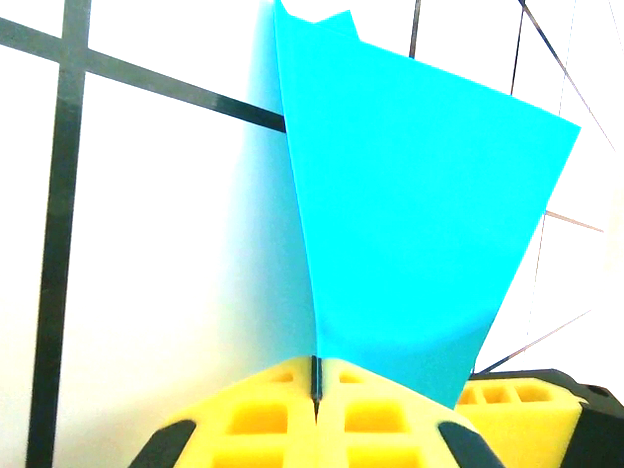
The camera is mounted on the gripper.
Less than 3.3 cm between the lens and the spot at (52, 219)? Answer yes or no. no
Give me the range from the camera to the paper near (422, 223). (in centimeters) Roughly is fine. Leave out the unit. 11
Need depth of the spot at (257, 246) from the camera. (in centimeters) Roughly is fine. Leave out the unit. 9
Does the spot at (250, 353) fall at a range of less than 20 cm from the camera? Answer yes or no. yes
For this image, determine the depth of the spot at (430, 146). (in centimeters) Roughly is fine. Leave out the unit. 10
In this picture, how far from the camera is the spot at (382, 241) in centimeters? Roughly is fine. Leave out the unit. 11
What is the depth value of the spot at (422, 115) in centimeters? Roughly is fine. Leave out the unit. 10
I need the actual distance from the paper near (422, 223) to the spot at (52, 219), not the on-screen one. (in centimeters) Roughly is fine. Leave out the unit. 9
